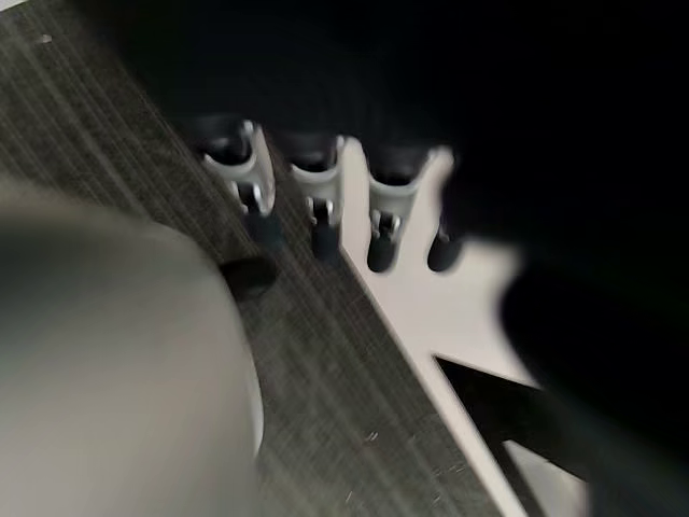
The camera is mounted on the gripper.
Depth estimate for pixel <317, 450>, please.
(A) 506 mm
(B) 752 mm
(B)

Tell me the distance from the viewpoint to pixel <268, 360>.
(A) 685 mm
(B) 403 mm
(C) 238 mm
(A)

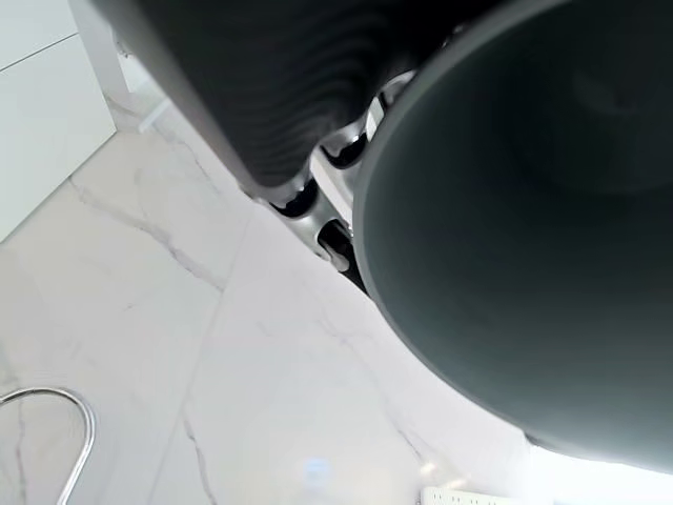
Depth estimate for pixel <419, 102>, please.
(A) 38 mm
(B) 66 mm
(B)

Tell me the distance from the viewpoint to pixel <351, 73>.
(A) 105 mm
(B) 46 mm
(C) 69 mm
(C)

